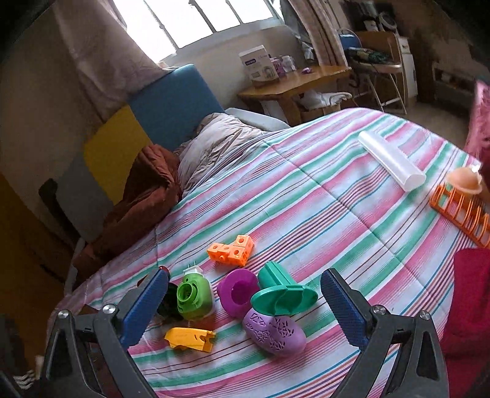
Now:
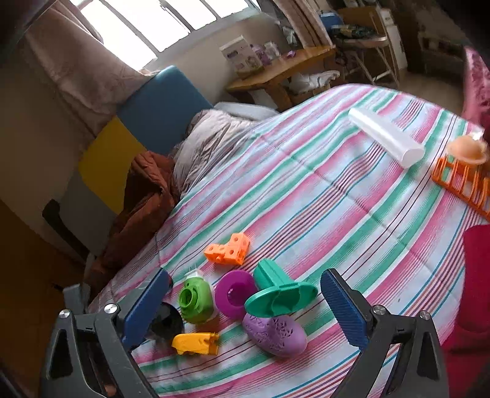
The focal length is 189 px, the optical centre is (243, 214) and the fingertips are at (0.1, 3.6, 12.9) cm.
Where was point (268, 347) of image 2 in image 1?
[267, 346]
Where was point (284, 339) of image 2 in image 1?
[285, 339]
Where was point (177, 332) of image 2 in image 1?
[171, 325]
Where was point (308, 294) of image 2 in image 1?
[309, 298]
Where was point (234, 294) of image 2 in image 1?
[236, 293]
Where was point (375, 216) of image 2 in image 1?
[375, 232]
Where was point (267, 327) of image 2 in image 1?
[268, 326]
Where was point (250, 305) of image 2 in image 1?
[257, 300]
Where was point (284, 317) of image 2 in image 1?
[286, 318]
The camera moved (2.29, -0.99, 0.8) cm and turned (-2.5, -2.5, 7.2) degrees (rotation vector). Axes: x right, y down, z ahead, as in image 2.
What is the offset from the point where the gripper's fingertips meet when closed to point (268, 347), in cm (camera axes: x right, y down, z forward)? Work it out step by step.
Same point in image 1: (267, 346)
Lens distortion: too large to triangulate
Depth by eye ≈ 14.8 cm
Right of the camera ≈ 2.4 cm
Down from the camera ≈ 13.0 cm
Offset = (right, down, depth) − fingertips = (2.4, 13.0, 14.8) − (0.1, 3.6, 12.9) = (2.3, 9.4, 1.9) cm
Between the fingers? no
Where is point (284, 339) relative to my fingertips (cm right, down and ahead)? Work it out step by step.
Same point in image 1: (285, 339)
Lens distortion: too large to triangulate
Depth by eye ≈ 14.3 cm
Right of the camera ≈ 3.8 cm
Down from the camera ≈ 11.6 cm
Offset = (right, down, depth) − fingertips = (3.8, 11.6, 14.3) − (0.1, 3.6, 12.9) = (3.7, 8.0, 1.4) cm
Between the fingers? no
